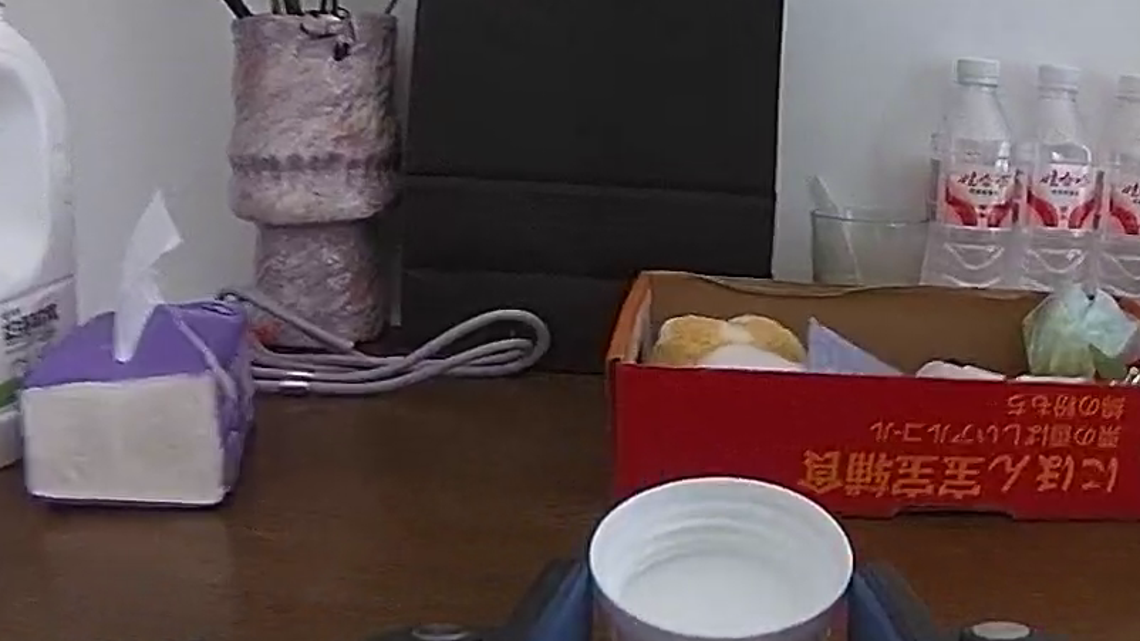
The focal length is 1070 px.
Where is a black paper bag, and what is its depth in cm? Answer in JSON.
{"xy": [601, 112], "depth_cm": 68.3}
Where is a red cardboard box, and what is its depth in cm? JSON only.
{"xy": [943, 454], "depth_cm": 47.8}
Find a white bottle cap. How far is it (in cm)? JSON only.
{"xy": [722, 606], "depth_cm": 14.9}
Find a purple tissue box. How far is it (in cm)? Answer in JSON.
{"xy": [140, 418], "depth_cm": 42.5}
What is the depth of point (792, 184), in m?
0.797
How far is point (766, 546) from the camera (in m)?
0.160
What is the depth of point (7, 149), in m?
0.469
